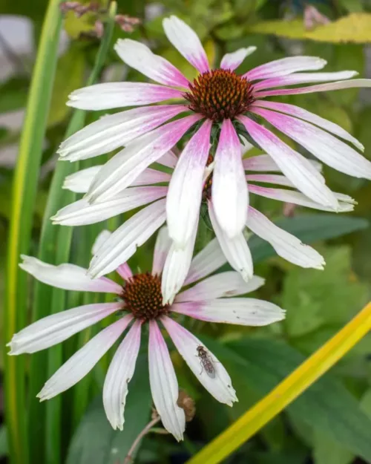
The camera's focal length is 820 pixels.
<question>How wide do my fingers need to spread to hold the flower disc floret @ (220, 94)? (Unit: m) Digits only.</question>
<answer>0.023</answer>
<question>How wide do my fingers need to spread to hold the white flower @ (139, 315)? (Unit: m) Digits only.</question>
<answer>0.100</answer>
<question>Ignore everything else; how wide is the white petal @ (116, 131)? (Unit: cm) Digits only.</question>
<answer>1.0</answer>
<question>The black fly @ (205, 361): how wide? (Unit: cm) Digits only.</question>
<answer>0.4</answer>
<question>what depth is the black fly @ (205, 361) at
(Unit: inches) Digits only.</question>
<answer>11.1</answer>
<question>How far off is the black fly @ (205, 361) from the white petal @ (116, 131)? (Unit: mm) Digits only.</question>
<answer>85</answer>
